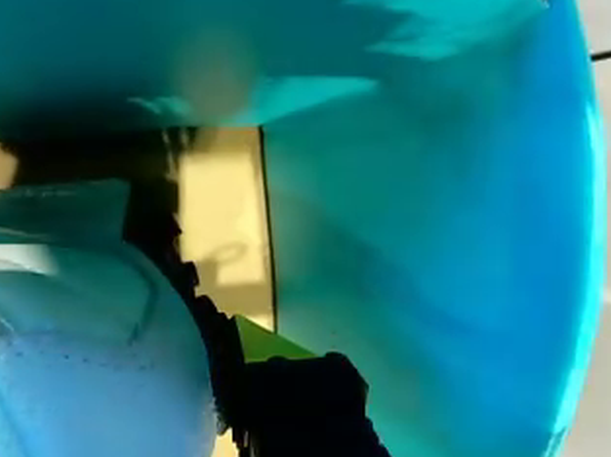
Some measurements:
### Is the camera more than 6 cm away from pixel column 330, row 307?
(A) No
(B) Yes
B

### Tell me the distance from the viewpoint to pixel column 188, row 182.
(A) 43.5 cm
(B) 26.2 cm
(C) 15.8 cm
C

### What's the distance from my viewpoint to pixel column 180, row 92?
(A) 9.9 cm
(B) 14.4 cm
A

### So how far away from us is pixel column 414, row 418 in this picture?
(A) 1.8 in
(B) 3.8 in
B

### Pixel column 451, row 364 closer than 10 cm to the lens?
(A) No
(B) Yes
B

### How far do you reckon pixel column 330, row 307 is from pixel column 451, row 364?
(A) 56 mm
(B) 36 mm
A

